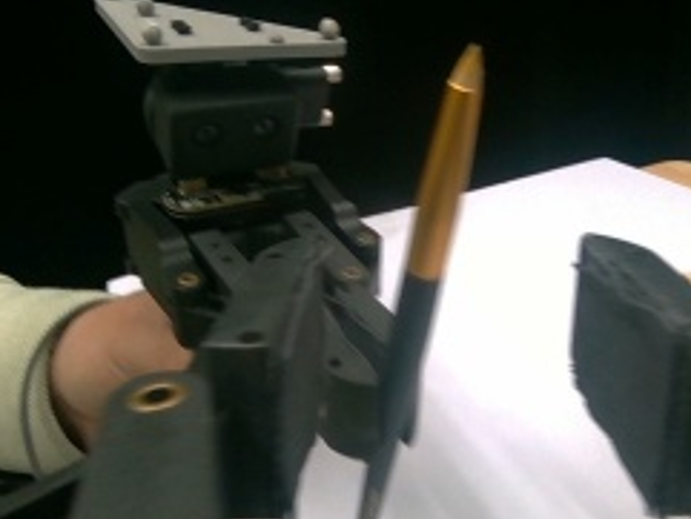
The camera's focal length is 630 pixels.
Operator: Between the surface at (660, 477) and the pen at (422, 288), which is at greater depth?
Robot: The pen at (422, 288), I'd say.
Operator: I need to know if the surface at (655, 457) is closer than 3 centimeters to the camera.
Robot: No.
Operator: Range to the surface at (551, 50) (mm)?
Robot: 1205 millimeters from the camera.
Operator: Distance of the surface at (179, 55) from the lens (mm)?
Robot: About 195 millimeters.
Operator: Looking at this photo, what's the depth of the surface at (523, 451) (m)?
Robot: 0.29 meters, roughly.
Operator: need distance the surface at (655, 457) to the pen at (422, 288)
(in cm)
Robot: approx 4 centimeters
